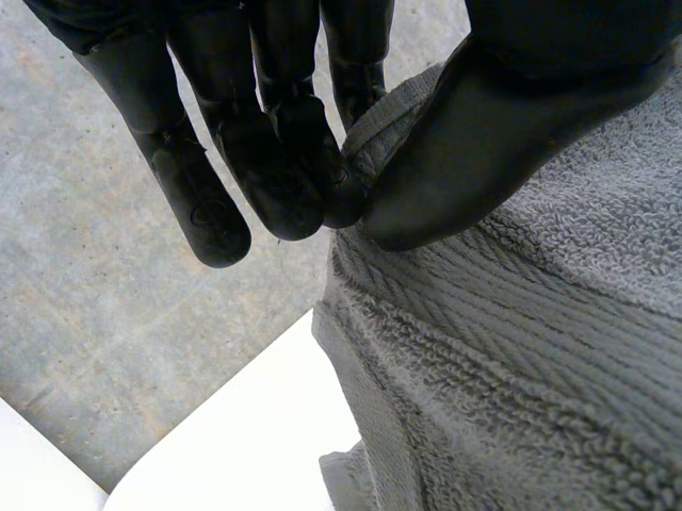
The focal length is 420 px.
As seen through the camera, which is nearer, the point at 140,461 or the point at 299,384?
the point at 299,384

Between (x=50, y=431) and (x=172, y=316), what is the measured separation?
18.8 cm

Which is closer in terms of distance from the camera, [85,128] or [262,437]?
[262,437]

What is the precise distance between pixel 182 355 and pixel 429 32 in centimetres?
58.1

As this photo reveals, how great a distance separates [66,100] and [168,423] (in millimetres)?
410

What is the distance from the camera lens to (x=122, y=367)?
0.511m

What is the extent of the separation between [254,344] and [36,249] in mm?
279

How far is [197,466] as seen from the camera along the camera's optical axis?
39.6cm

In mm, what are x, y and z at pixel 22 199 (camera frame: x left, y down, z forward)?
(366, -68, 476)

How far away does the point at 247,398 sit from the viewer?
1.513ft

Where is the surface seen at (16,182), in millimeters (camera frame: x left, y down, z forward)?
(372, -88, 473)

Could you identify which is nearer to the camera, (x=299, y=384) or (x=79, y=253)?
(x=299, y=384)

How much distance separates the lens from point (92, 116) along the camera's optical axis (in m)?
0.494

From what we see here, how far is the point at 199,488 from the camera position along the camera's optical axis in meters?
0.361

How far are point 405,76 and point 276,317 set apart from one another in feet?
1.308

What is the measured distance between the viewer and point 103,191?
0.500 meters

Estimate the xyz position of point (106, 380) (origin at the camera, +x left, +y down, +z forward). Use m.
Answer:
(0.288, 0.148, 0.506)

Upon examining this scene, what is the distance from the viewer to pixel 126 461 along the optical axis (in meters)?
0.513

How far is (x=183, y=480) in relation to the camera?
390mm

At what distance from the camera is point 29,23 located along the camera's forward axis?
473mm

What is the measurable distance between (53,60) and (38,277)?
0.830ft
